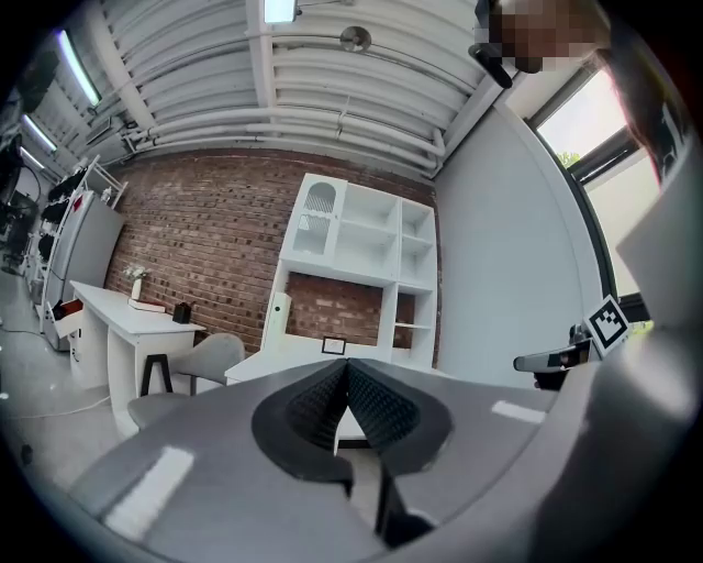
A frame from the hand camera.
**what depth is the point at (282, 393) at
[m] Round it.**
0.06

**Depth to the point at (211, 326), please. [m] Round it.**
0.99

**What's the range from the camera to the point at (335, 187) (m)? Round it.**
1.05

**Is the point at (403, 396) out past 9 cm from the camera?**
no

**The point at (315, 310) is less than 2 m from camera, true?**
yes

